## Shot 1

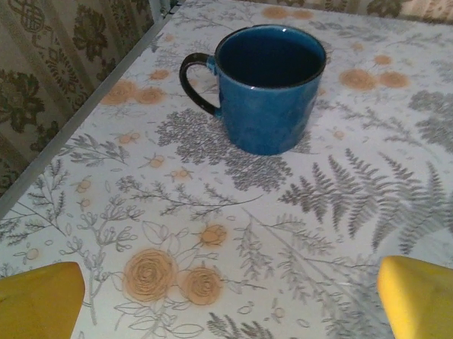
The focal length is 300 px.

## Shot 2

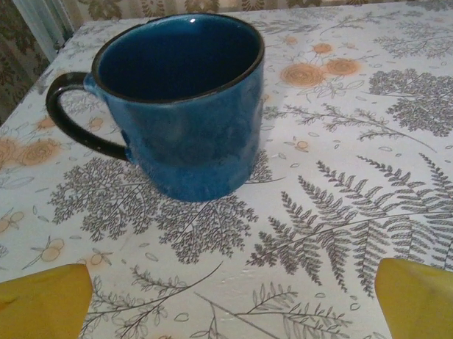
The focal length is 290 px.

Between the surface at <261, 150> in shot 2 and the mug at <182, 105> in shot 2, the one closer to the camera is the mug at <182, 105> in shot 2.
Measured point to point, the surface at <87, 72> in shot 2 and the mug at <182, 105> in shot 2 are 6.7 centimeters apart.
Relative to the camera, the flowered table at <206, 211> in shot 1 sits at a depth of 25.2 centimeters.
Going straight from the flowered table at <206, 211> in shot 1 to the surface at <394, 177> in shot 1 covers 17.0 centimeters.
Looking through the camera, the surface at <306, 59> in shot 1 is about 25.8 centimeters away.
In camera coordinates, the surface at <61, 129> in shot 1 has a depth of 37.8 centimeters.
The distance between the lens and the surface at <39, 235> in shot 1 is 24.5 centimeters.
